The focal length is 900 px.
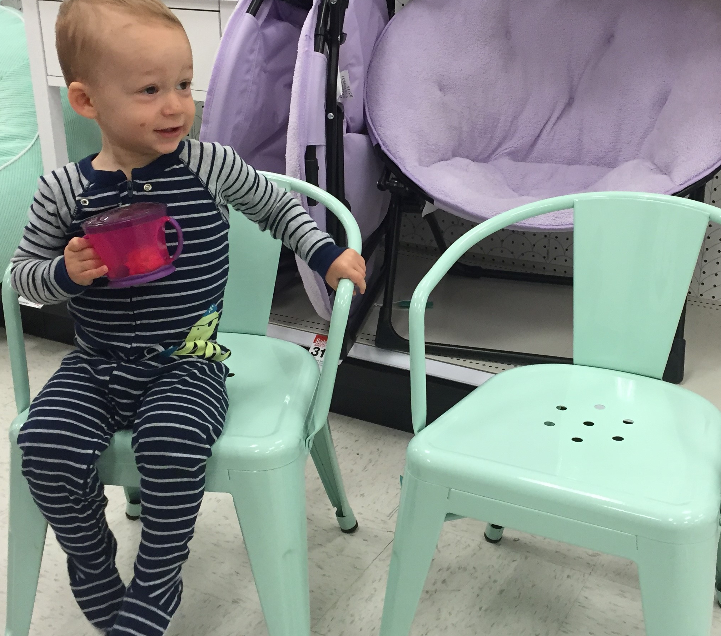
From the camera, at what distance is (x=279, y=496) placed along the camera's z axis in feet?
3.75

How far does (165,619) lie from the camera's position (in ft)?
3.68

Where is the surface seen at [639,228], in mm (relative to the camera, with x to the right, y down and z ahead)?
(391, -126, 1286)

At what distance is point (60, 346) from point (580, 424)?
1655 mm

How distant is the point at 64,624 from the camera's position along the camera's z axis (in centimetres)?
139

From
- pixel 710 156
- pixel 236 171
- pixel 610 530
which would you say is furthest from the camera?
pixel 710 156

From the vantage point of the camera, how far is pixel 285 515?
115 cm

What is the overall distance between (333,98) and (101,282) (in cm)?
75

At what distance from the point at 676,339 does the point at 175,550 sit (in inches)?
46.3

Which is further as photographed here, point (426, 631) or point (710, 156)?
point (710, 156)

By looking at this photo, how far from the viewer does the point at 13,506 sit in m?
1.20

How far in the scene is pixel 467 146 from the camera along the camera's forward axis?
206 cm

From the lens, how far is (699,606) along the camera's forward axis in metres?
1.03

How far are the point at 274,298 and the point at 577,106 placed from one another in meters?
0.87

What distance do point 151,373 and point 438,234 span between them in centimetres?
129

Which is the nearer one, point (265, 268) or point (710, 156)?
point (265, 268)

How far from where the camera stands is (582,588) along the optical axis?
1496 mm

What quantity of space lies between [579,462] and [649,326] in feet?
1.02

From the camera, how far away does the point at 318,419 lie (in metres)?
1.22

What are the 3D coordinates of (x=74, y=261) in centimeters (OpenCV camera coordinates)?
(-34, -7, 107)

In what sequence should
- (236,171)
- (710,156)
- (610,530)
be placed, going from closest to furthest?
(610,530), (236,171), (710,156)

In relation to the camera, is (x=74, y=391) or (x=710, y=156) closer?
(x=74, y=391)

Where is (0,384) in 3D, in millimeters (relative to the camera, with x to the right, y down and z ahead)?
(-889, 163, 2200)
